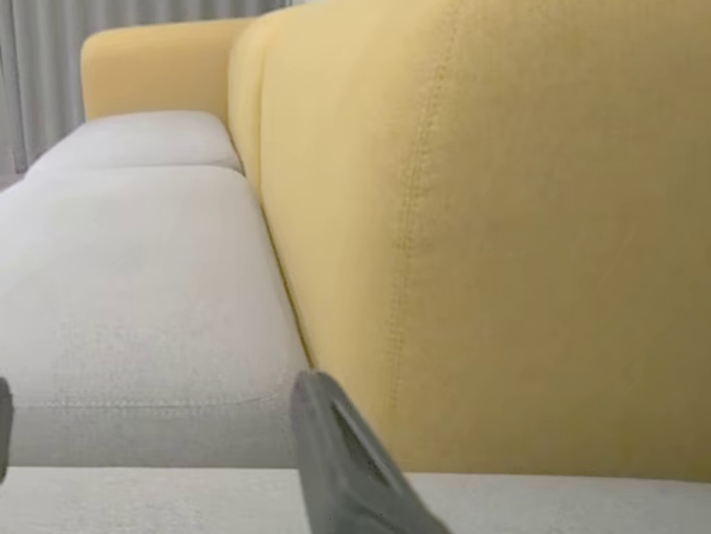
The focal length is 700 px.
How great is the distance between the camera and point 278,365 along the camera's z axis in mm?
658

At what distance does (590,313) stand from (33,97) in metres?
3.522

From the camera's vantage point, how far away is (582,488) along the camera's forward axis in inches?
18.36

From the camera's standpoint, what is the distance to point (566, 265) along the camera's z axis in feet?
1.729

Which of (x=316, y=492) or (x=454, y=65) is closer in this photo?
(x=316, y=492)

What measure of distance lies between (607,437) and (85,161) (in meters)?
1.408

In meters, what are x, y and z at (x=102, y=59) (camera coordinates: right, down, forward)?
(-0.994, -0.844, 2.723)

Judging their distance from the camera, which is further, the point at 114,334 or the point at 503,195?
the point at 114,334

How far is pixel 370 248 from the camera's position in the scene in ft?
1.805

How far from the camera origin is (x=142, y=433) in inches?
22.17

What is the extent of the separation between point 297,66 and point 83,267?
403mm

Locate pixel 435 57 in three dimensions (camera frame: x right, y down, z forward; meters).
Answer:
(0.048, -0.137, 0.508)

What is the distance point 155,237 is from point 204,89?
190.9 cm

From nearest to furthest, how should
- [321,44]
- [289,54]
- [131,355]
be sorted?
[131,355], [321,44], [289,54]

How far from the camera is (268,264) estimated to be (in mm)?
955

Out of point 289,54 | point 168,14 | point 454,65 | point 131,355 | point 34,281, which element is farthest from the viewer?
point 168,14

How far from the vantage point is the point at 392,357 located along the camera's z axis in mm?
556

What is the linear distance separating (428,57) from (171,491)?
33.1 centimetres

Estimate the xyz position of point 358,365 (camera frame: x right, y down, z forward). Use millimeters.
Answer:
(2, 81, 592)

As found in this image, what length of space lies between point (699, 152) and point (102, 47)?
8.632 ft

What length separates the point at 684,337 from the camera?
0.563m

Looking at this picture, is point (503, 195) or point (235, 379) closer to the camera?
point (503, 195)

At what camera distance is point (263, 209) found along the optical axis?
1.353 metres
